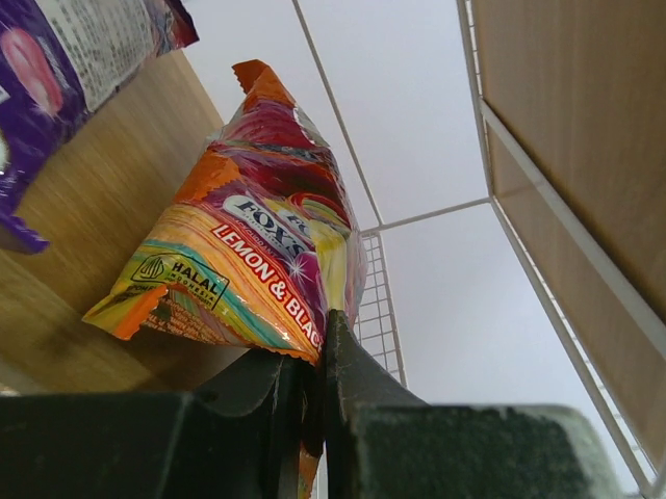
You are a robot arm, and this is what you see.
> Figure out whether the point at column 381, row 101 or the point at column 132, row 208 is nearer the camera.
the point at column 132, row 208
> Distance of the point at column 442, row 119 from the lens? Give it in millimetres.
approx. 257 millimeters
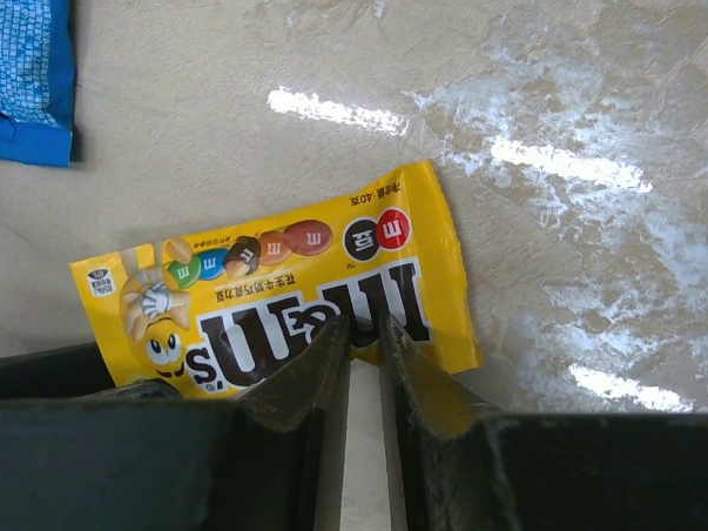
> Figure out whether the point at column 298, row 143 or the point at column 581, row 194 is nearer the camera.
the point at column 581, row 194
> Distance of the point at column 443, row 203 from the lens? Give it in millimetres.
approx. 141 millimeters
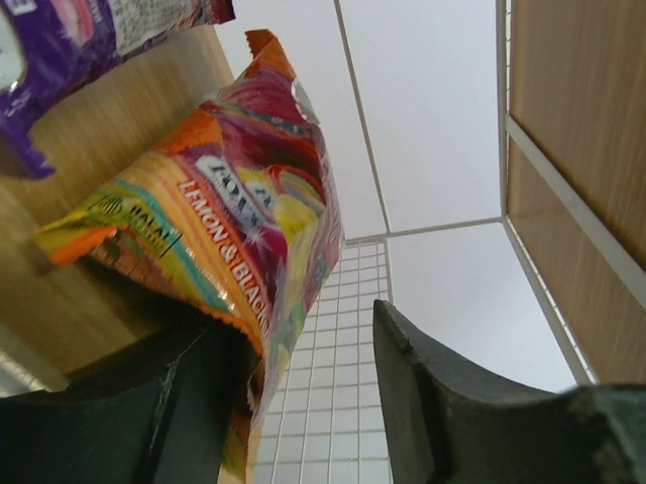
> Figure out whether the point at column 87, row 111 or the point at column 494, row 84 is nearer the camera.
the point at column 87, row 111
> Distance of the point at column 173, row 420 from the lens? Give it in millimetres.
approx. 80 millimeters
